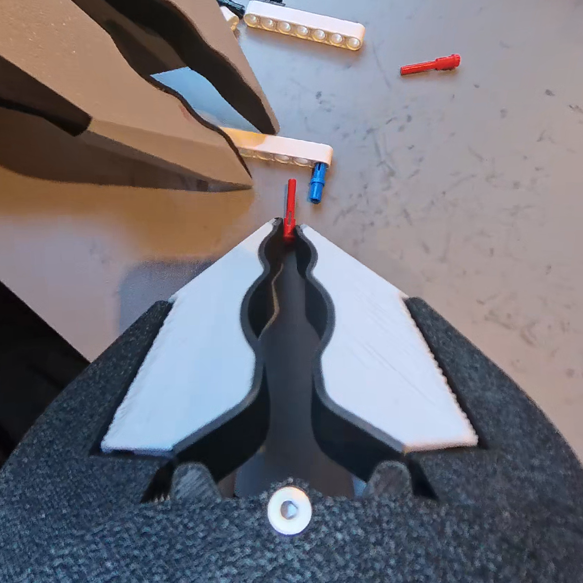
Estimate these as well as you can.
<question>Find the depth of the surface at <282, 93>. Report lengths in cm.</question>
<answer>16.5 centimeters.</answer>
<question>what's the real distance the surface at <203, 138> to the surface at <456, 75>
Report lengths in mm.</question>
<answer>122 millimeters.</answer>
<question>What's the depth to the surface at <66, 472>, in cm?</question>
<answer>6.2 centimeters.</answer>
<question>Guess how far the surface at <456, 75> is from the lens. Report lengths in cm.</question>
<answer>16.7 centimeters.</answer>
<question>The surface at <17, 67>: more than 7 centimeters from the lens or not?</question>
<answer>Yes.</answer>
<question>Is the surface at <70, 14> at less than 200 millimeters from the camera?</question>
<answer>Yes.</answer>
